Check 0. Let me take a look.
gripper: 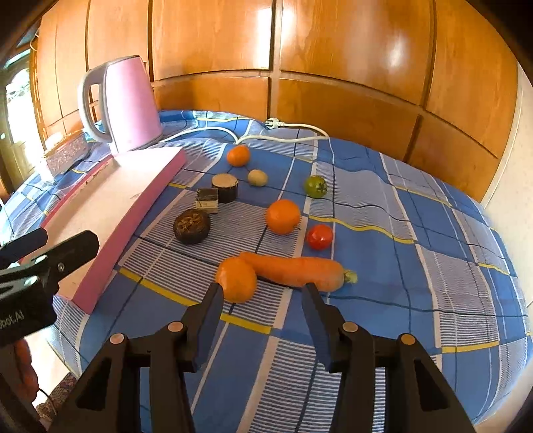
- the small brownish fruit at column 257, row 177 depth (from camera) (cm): 29.0
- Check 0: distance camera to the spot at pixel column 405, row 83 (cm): 30.2
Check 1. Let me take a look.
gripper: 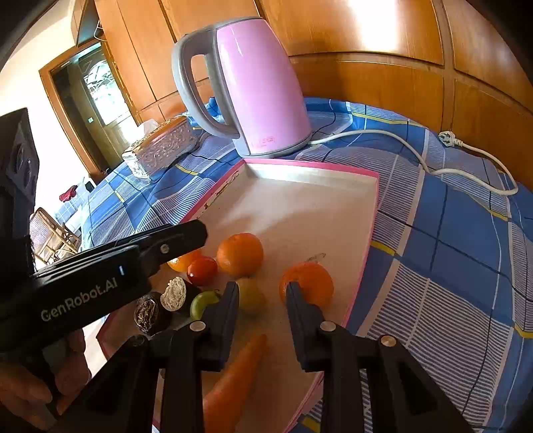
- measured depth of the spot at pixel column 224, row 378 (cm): 10.9
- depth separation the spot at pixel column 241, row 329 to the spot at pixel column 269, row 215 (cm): 7.9
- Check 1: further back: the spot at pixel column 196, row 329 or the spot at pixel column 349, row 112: spot at pixel column 349, row 112
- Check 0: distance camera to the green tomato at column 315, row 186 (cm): 27.3
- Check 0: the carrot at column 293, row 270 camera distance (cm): 17.3
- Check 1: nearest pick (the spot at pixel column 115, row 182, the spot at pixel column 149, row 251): spot at pixel column 149, row 251
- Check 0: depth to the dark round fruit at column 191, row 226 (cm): 20.4
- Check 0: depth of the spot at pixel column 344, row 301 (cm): 17.1
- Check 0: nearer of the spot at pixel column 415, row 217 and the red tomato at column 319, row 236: red tomato at column 319, row 236
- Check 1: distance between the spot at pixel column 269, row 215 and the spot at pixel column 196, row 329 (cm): 17.1
